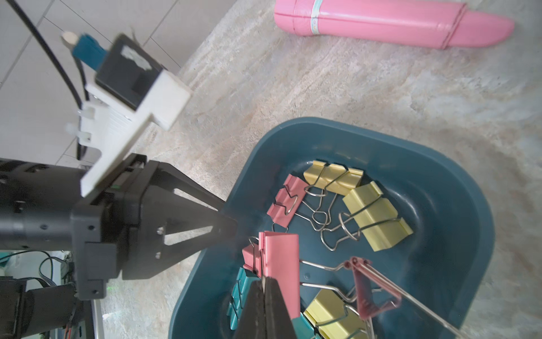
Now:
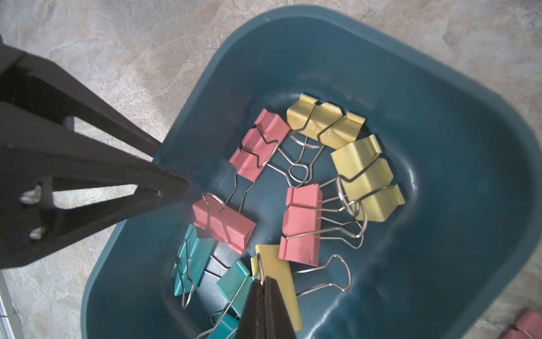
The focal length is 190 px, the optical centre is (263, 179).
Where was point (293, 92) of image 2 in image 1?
[308, 160]
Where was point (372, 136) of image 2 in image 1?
[372, 182]
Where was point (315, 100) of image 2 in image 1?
[324, 163]
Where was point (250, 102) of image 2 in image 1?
[278, 171]
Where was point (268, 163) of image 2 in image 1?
[295, 213]
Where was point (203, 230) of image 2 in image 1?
[250, 271]
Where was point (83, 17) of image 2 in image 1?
[172, 136]
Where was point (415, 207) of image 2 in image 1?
[422, 235]
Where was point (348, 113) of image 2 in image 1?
[350, 169]
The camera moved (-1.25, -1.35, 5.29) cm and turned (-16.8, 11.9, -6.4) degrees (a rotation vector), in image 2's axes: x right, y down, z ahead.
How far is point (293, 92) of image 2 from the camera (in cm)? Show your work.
Same point in image 1: (308, 160)
Lens distortion: small, but non-square pixels can throw off triangulation
Depth by eye: about 14.7 cm
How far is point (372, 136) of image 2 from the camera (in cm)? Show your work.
Same point in image 1: (372, 182)
Lens distortion: small
With the camera's turn undone = (372, 182) rotated by (16.8, -11.9, 6.4) degrees = (329, 137)
Disparity in x = 329 - 372 = -43 px
Pixels from centre = 329 - 263 = 66 px
Depth = (focal length * move right - pixels from centre * move ahead) / disparity = (190 * (-1.25) - 66 * 5.29) / (-43) = (-237.5 - 349.14) / (-43) = -586.64 / (-43) = 13.6 cm
